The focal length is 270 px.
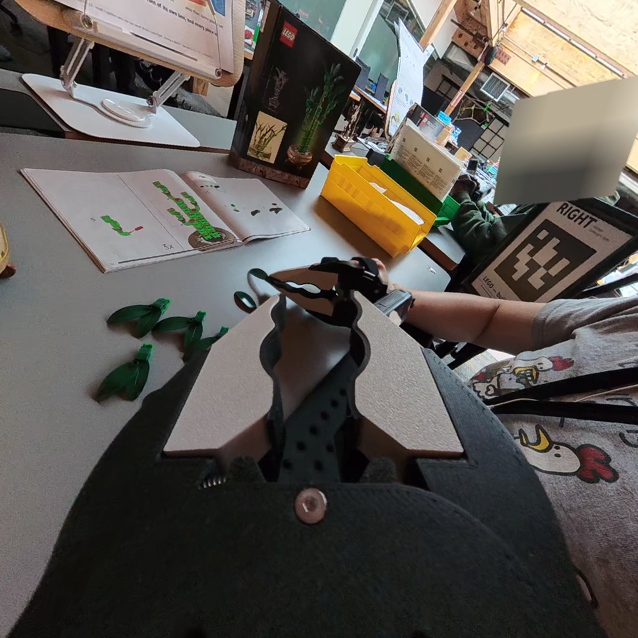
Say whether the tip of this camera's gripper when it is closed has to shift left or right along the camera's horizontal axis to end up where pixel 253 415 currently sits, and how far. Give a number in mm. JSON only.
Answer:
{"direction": "left", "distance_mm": 17}

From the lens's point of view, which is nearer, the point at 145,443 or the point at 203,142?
the point at 145,443

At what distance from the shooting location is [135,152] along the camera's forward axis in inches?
17.56

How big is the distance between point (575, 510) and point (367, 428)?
0.238 metres

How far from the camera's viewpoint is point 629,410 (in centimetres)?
21.2

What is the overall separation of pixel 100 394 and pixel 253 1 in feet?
8.369

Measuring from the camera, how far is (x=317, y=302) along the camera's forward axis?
369 millimetres

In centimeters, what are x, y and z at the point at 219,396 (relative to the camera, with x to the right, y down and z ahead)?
(-2.8, 2.2, 7.7)

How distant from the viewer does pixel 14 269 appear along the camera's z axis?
23.8 cm

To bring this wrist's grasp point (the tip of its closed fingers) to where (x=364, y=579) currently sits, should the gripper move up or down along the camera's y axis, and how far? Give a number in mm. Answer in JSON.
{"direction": "down", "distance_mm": 55}

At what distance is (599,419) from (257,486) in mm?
300

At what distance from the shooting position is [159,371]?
252mm

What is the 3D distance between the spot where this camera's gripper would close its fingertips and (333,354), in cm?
23.3

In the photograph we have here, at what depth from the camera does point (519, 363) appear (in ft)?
1.051

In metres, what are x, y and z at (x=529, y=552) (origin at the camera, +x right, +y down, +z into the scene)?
(0.037, 0.041, 0.047)

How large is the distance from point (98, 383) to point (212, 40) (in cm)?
56.5

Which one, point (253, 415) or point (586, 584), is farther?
point (586, 584)

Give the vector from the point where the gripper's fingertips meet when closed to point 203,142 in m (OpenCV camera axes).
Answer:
(-0.254, -0.374, 0.436)

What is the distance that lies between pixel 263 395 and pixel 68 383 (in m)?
0.230

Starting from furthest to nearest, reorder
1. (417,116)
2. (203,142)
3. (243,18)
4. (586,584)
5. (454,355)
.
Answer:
(417,116) > (454,355) > (203,142) > (243,18) > (586,584)

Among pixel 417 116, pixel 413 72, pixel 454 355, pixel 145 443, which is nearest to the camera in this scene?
pixel 145 443

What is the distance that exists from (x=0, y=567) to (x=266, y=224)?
18.87 inches

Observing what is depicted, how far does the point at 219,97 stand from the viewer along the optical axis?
2907mm

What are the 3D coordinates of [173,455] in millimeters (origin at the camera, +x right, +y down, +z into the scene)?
(-34, 32, 63)

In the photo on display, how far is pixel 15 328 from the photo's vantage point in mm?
218

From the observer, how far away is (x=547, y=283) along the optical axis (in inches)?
22.72

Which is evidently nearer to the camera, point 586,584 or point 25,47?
point 586,584
